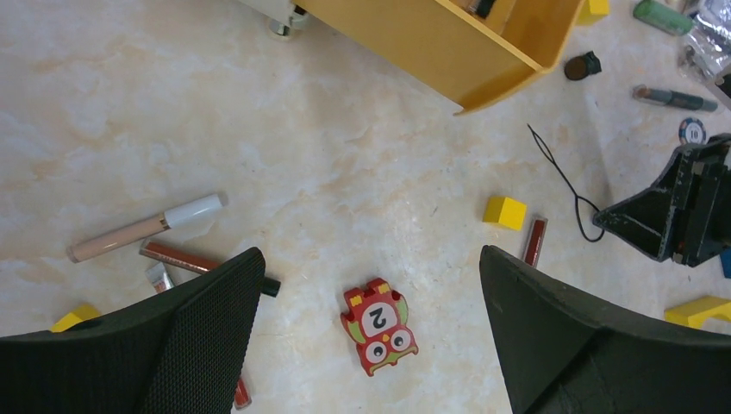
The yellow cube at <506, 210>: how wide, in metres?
I'd estimate 0.035 m.
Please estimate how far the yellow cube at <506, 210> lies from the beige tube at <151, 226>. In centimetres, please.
Looks like 28.7 cm.
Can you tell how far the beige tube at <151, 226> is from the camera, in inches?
That's 10.5 in.
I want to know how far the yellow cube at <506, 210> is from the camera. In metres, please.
0.333 m or so.
